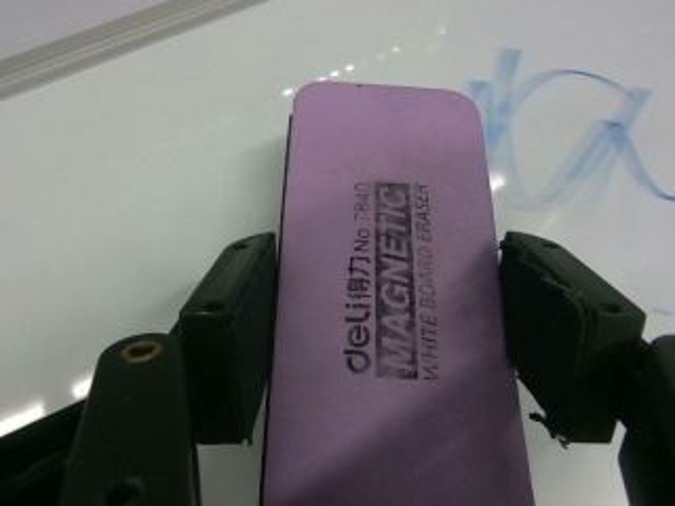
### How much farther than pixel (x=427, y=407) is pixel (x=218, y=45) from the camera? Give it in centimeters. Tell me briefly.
About 9.2 cm further away.

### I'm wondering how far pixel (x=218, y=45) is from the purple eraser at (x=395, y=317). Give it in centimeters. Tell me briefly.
Approximately 13.6 cm.

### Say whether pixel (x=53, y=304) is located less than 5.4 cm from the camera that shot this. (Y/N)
N

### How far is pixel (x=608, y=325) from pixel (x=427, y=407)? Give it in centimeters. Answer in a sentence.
They're about 3.2 cm apart.

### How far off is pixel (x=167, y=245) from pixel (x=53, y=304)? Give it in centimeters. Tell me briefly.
Somewhere around 3.5 cm.

